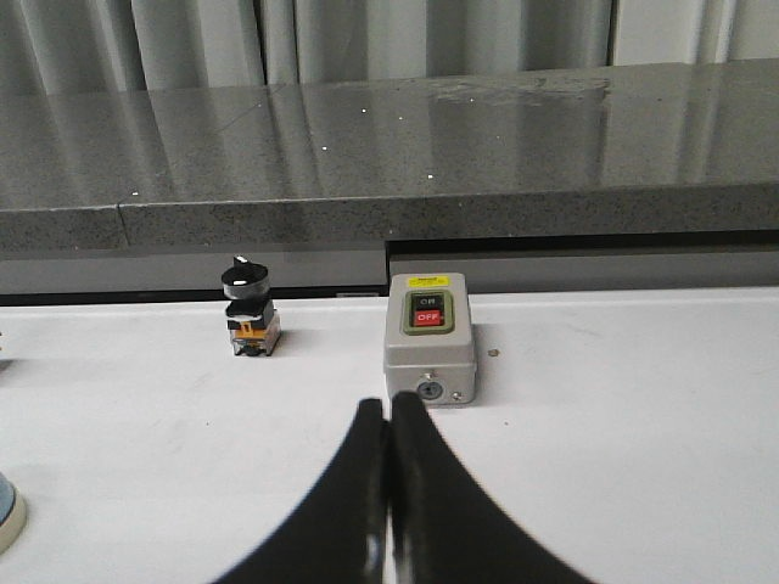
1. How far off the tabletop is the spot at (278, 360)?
About 0.0 centimeters.
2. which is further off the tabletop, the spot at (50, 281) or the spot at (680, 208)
The spot at (680, 208).
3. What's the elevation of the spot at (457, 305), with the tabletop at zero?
About 5.1 centimeters.
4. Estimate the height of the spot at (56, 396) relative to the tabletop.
About 0.0 centimeters.
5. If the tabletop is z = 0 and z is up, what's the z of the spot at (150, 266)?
About 3.4 centimeters.
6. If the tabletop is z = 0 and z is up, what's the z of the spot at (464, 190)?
About 9.4 centimeters.
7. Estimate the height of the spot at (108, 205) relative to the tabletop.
About 9.6 centimeters.
